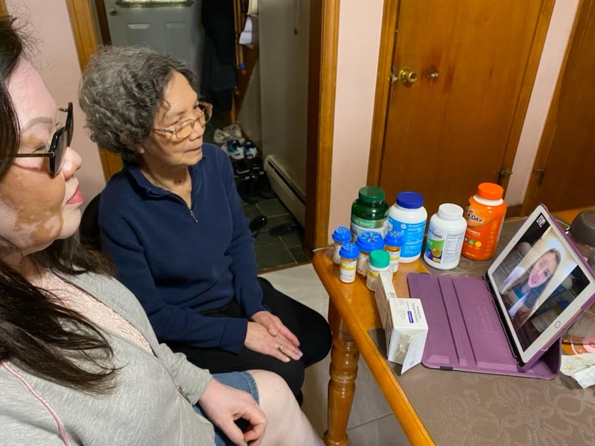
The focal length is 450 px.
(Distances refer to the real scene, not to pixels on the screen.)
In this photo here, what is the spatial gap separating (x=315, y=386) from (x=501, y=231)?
0.85 meters

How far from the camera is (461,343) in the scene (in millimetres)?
815

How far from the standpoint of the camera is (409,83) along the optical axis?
198 centimetres

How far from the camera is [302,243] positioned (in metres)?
2.48

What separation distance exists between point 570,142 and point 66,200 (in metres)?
2.56

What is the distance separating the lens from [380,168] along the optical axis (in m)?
2.16

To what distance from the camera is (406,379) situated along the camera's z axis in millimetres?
762

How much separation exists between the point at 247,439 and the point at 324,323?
16.9 inches

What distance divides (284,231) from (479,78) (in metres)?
1.26

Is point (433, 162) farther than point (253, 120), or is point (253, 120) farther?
point (253, 120)

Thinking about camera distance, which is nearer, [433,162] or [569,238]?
[569,238]

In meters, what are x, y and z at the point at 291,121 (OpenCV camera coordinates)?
(-0.04, -0.58, 2.59)

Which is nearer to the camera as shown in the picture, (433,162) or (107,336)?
(107,336)

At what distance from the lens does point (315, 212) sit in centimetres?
216

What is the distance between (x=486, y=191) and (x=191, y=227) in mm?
699

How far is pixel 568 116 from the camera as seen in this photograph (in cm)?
234

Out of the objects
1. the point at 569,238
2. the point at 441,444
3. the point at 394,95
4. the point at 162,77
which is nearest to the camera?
the point at 441,444

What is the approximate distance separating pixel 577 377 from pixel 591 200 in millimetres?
2320

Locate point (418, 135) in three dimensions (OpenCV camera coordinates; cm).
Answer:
(58, -42, 214)

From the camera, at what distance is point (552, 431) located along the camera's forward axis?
68 centimetres

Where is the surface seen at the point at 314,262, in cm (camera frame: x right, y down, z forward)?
(4, 10, 110)

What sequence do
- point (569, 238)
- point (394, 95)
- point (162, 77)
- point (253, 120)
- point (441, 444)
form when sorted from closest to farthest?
1. point (441, 444)
2. point (569, 238)
3. point (162, 77)
4. point (394, 95)
5. point (253, 120)

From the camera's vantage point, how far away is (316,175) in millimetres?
2059
